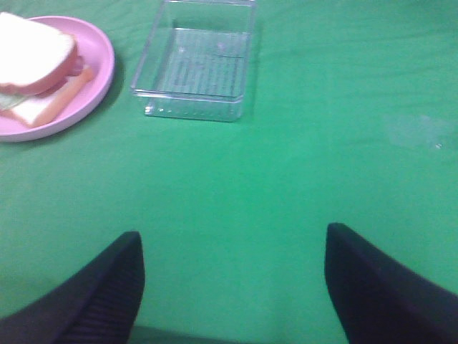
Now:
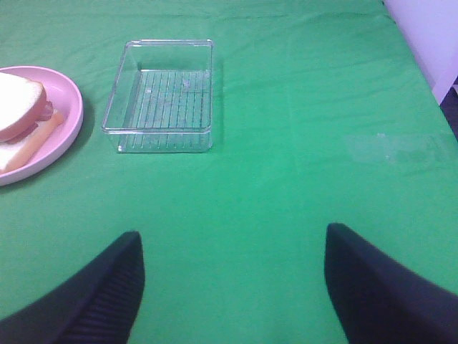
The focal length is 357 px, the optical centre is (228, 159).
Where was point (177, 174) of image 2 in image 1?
[203, 143]
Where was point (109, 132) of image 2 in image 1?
[137, 94]
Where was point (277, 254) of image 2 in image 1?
[296, 237]
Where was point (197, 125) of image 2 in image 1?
[228, 93]
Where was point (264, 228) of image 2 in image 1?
[286, 209]
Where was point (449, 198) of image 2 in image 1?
out of view
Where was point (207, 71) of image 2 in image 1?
[244, 34]
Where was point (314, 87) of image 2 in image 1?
[359, 60]
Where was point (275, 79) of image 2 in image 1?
[316, 48]
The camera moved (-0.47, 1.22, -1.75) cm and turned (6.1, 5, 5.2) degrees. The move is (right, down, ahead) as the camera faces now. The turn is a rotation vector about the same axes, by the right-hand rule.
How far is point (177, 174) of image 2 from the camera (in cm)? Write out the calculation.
In image 1: (203, 143)
Lens distortion: small
Without the rotation = (203, 143) rotated by (-6.1, -5, -5.2) degrees = (172, 185)
Shift in y = 185 - 174 = 11 px
Pixels from centre = 185 - 159 = 26 px
Depth = (focal length × move down - pixels from centre × move ahead) / shift = (357 × 1.22 - 26 × (-1.75)) / 11 = (435.54 - (-45.5)) / 11 = 481.04 / 11 = 43.7 cm
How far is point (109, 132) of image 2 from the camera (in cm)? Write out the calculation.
In image 1: (137, 94)
Lens distortion: small
Without the rotation = (137, 94) rotated by (-6.1, -5, -5.2) degrees = (100, 141)
Shift in x = 100 - 109 = -9 px, too small to triangulate
Depth by eye ≈ 43.3 cm
